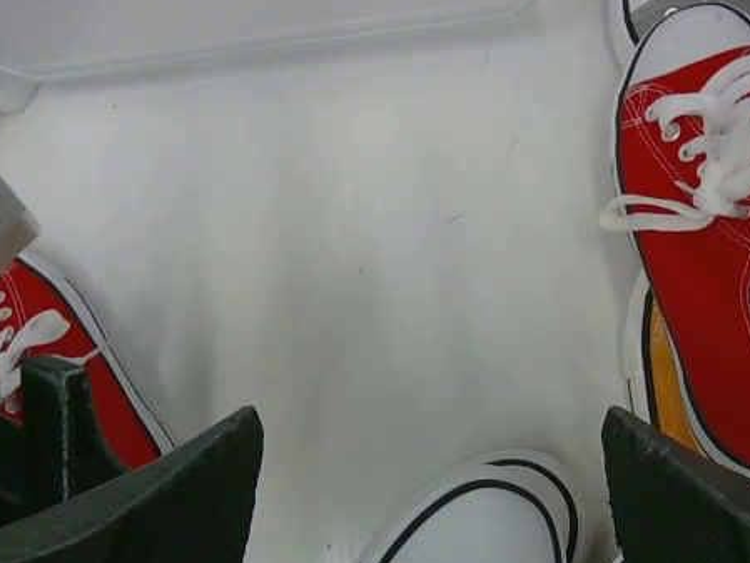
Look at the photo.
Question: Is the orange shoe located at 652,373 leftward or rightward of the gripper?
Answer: right

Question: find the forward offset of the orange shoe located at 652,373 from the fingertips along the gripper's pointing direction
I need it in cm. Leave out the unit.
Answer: 11.1

